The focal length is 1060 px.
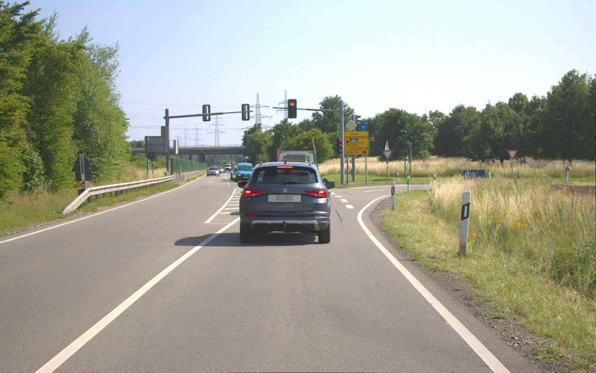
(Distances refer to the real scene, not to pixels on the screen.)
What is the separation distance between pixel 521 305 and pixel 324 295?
230 cm

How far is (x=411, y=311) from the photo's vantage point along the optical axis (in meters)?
11.1

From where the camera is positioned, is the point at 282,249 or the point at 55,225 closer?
the point at 282,249

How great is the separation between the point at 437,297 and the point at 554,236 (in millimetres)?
7928

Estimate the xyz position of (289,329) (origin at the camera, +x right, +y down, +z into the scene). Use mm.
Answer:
(-63, 1349, 9874)

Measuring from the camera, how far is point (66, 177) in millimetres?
44796

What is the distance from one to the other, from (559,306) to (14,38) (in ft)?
89.1

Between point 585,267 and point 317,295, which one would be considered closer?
point 317,295

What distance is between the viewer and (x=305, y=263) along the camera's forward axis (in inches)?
643

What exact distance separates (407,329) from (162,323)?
2.33 m

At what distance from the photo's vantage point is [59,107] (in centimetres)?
4491

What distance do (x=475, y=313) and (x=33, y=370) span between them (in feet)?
16.3

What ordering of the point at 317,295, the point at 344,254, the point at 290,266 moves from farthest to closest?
the point at 344,254
the point at 290,266
the point at 317,295

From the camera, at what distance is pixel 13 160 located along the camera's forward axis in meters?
34.7

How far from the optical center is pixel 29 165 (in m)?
37.0

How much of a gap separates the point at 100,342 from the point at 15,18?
94.9 feet

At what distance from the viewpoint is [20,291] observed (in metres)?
12.9

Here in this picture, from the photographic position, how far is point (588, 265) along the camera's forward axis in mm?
14674

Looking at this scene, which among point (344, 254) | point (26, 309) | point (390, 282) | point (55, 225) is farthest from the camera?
point (55, 225)

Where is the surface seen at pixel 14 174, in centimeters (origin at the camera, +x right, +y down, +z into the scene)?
(-932, -26, 3518)

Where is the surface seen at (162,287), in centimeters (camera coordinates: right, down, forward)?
(-167, 129, 1328)

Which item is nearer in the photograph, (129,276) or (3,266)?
(129,276)

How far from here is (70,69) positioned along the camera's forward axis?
4511 cm
